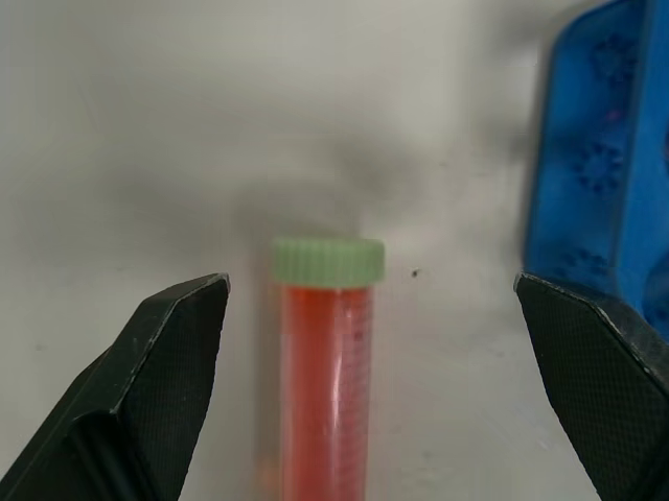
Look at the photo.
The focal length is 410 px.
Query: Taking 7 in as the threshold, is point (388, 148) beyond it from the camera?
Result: no
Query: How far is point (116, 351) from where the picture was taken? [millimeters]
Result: It's roughly 64 mm from the lens.
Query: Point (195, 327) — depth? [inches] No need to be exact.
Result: Around 3 in.
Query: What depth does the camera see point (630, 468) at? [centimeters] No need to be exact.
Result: The depth is 6 cm.
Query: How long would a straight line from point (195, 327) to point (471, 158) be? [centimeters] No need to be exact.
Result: It comes to 10 cm.
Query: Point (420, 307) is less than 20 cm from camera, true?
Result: yes
